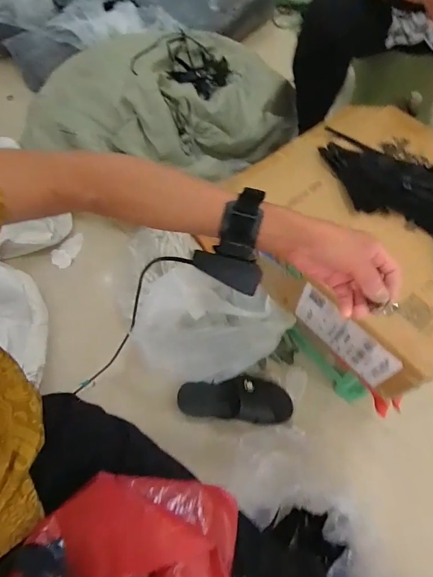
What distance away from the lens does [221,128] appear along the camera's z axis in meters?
0.892

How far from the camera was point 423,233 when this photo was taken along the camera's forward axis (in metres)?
0.489

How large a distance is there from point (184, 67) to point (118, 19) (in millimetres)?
334

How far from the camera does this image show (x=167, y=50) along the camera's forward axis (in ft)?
3.075

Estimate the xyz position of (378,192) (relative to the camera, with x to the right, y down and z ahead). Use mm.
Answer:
(239, -141, 518)

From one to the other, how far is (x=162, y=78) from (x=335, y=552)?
98.5 cm

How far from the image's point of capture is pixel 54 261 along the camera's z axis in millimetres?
882

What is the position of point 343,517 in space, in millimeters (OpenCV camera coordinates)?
(212, 377, 607)

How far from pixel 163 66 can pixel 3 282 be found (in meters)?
0.653

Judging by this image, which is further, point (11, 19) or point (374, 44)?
point (11, 19)

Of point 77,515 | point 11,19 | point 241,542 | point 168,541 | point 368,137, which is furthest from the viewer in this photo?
point 11,19

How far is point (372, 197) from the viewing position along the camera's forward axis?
1.707 feet

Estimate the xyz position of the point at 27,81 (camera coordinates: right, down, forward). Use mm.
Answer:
(-588, -650, 1148)

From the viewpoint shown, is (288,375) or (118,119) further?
(118,119)

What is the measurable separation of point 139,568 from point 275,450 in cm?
38.9

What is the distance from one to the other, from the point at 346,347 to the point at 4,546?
16.69 inches

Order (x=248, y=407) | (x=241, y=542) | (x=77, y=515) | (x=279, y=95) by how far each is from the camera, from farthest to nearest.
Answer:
(x=279, y=95), (x=248, y=407), (x=241, y=542), (x=77, y=515)

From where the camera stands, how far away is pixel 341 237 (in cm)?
33.6

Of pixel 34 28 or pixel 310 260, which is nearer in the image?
pixel 310 260

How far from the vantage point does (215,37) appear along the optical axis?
974 millimetres

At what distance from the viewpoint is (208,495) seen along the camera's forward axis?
37.8cm

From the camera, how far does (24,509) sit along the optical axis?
347mm

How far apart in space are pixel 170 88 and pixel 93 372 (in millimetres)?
658
